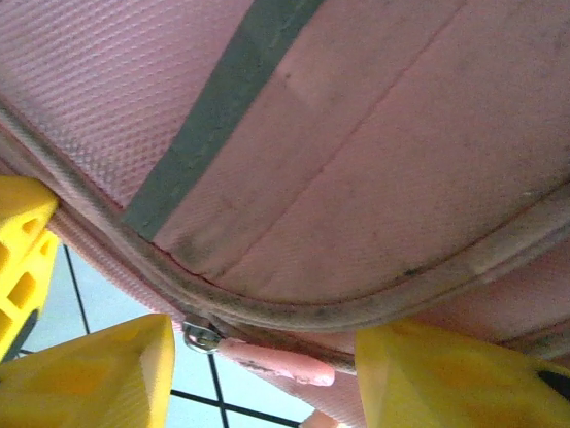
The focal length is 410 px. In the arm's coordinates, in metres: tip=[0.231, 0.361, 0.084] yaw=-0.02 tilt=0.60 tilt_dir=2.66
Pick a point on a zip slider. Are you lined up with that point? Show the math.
Zip slider: pixel (203, 337)
Going straight down, the gripper lands at: (269, 329)
Error right in the picture: about -0.021 m
Error up in the picture: about -0.009 m
Picture right, in the arm's axes = (cos(yaw), sin(yaw)) = (cos(-0.02), sin(-0.02)) = (1.000, -0.020)
Picture up, in the arm's axes = (-sin(yaw), cos(yaw)) = (0.020, 1.000)
Move = error right * picture right + error up * picture up = -0.021 * (1.000, -0.020) + (-0.009) * (0.020, 1.000) = (-0.021, -0.009) m
New position = tip + move = (0.231, 0.361) + (-0.021, -0.009) = (0.210, 0.352) m
Length of the move = sqrt((-0.021)^2 + (-0.009)^2) = 0.023 m
Lined up (within 0.02 m)? 0.023 >= 0.02, so no
